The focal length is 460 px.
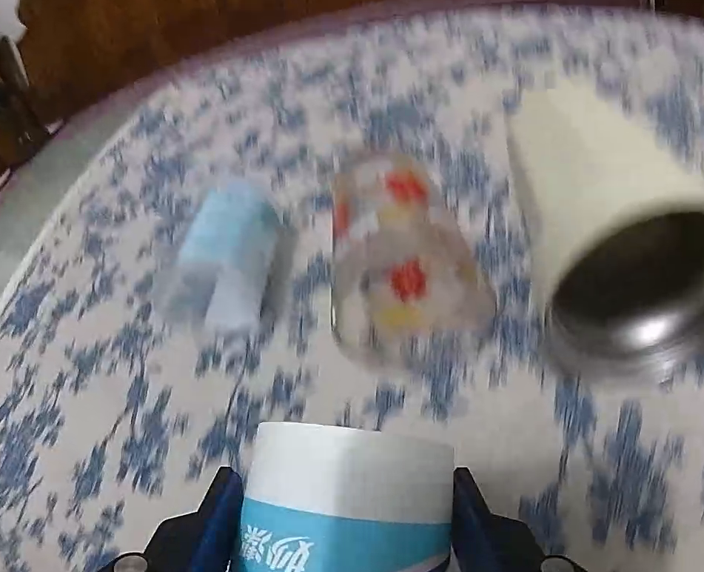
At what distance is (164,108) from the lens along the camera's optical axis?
23.26 inches

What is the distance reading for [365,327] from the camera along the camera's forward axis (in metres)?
0.227

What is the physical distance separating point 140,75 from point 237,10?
17.71 inches

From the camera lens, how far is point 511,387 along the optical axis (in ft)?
0.600

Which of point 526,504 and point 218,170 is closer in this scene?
point 526,504

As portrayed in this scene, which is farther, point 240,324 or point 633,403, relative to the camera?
point 240,324

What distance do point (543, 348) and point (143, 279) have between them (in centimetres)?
27.5

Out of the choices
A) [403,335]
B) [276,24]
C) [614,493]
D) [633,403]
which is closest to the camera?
[614,493]

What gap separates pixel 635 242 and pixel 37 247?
0.572 meters

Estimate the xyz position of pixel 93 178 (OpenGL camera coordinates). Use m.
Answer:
(-0.331, 0.154, -0.516)

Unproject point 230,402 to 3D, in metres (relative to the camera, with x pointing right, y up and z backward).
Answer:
(-0.062, -0.058, -0.219)

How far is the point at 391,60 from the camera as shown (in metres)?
0.453

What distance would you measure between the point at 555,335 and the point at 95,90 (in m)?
1.819

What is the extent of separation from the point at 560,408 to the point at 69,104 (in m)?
1.967

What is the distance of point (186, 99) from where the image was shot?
0.582m

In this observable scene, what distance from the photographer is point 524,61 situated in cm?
38.4

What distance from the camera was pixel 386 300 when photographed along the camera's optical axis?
0.756ft

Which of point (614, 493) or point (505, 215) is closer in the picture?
point (614, 493)

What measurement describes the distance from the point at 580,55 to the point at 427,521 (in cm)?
45.9

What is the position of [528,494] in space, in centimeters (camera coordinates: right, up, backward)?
(6.8, -7.7, -15.1)

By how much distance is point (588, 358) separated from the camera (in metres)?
0.165

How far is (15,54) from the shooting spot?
1388 mm

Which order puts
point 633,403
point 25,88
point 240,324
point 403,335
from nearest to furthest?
point 633,403, point 403,335, point 240,324, point 25,88
